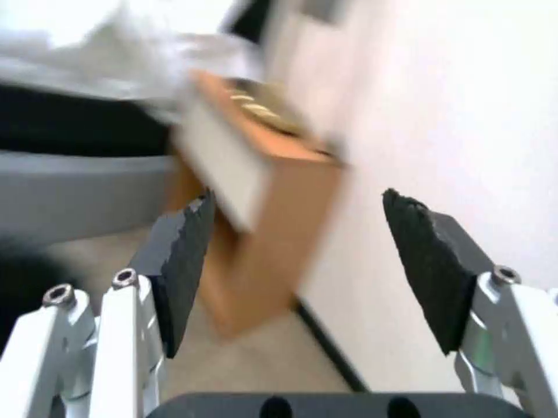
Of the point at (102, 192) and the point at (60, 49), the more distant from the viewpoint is the point at (102, 192).
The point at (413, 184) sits 71.8 cm from the camera.
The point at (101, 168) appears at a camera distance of 78.3 cm.
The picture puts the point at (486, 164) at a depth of 61.4 cm.
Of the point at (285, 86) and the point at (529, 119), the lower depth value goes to the point at (529, 119).
